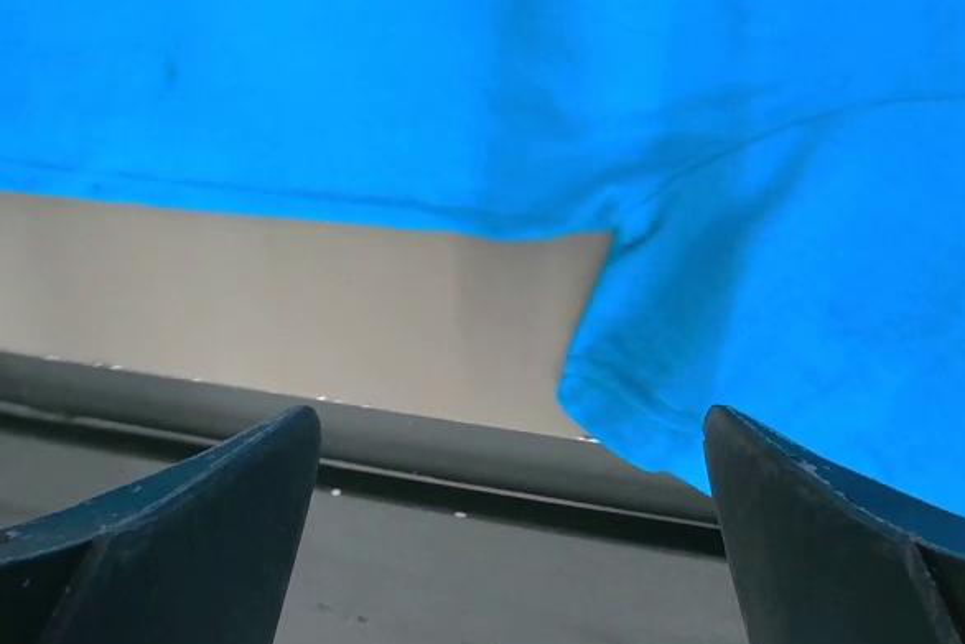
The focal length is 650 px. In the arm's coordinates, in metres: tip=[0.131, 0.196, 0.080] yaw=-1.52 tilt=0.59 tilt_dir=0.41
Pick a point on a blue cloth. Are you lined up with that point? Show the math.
Blue cloth: pixel (802, 119)
Going straight down, the gripper lands at: (563, 324)
Error right in the picture ~ 0.066 m
Error up in the picture ~ 0.067 m
Picture right, in the arm's axes = (cos(yaw), sin(yaw)) = (cos(-1.52), sin(-1.52)) = (0.051, -0.999)
Picture up, in the arm's axes = (-sin(yaw), cos(yaw)) = (0.999, 0.051)
Move = error right * picture right + error up * picture up = 0.066 * (0.051, -0.999) + 0.067 * (0.999, 0.051) = (0.070, -0.063) m
Goal = tip + move = (0.131, 0.196) + (0.070, -0.063) = (0.201, 0.133) m
Distance to move = sqrt(0.070**2 + (-0.063)**2) = 0.094 m
Lined up (within 0.02 m)? 0.094 >= 0.02, so no
